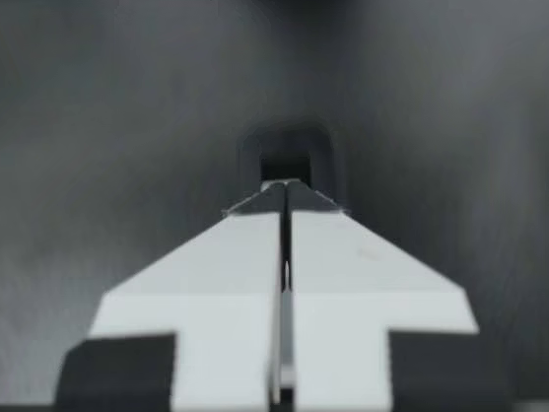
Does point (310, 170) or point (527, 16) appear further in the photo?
point (527, 16)

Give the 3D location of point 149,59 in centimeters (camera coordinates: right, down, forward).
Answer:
(-9.8, -11.5, 49.5)

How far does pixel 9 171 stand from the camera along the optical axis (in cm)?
44.9

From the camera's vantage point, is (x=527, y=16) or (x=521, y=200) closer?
(x=521, y=200)

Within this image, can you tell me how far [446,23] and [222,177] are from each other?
214 millimetres

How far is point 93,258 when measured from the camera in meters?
0.40

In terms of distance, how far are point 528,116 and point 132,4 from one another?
0.34m

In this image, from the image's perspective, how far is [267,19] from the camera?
504 mm

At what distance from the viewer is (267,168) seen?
35.8cm

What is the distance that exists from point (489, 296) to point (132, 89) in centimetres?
29.6

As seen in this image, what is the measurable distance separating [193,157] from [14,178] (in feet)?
0.42

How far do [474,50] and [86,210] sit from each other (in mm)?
298

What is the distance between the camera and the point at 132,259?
0.40 meters

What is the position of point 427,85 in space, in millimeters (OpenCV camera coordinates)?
(108, -86, 444)

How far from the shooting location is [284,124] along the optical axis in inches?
17.24

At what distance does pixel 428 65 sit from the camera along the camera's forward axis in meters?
0.45

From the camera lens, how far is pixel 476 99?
43.2 cm

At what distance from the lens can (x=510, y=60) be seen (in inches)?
17.61

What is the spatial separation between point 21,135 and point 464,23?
343mm

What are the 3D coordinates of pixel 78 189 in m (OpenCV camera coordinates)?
(-0.135, -0.011, 0.432)
